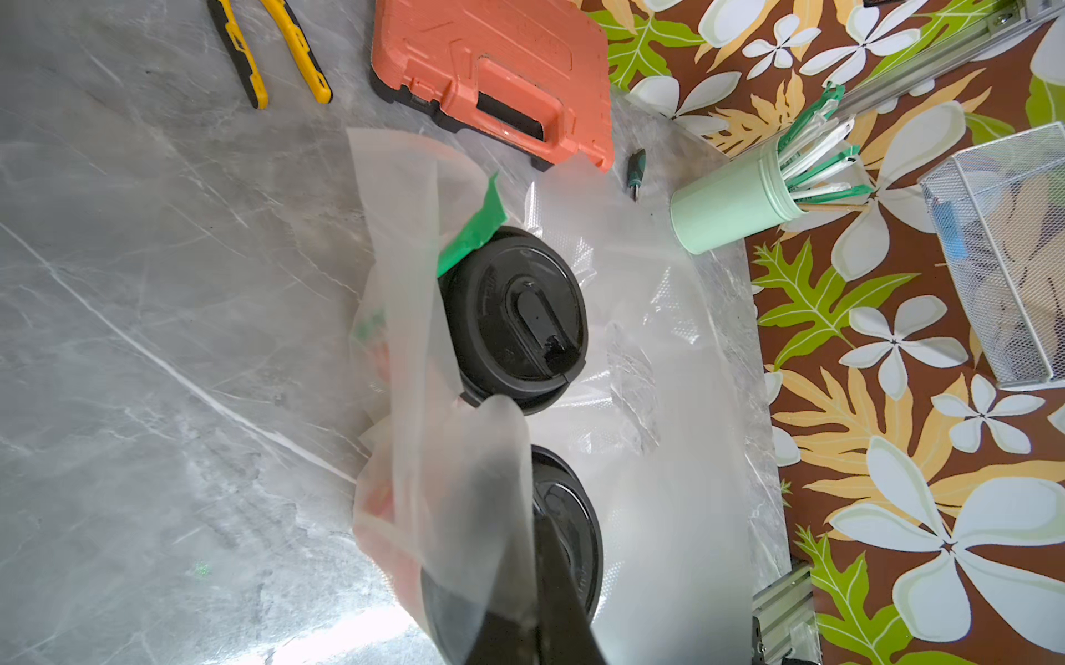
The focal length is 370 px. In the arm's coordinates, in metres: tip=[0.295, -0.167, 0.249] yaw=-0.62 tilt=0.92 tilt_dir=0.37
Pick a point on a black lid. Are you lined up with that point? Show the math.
Black lid: at (512, 292)
Spot straight below the gripper: (348, 471)
Offset right in the image ~ 0.027 m
Offset up in the image ~ 0.083 m
Image right, in the arm's axes = (cos(yaw), sin(yaw)) = (cos(-0.62), sin(-0.62)) = (0.814, -0.581)
Image up, in the arm's axes = (-sin(yaw), cos(yaw)) = (0.581, 0.814)
Move = offset right * image right + offset up * image up = 0.027 * (0.814, -0.581) + 0.083 * (0.581, 0.814) = (0.070, 0.052) m
Goal = tip + move = (0.295, -0.167) + (0.070, 0.052) = (0.365, -0.115) m
Length of the move = sqrt(0.070**2 + 0.052**2) = 0.087 m
Lined up (within 0.02 m)? 0.087 >= 0.02, so no
